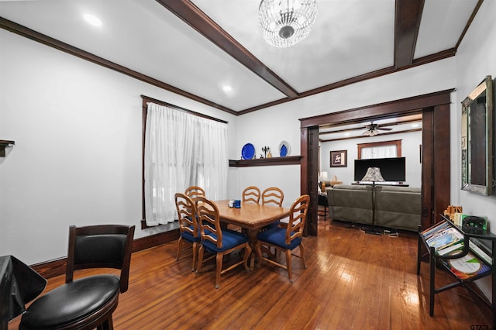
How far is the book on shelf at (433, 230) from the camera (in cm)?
194.5
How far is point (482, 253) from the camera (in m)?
1.522
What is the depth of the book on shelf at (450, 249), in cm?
157.0
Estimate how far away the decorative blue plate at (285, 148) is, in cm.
384.2
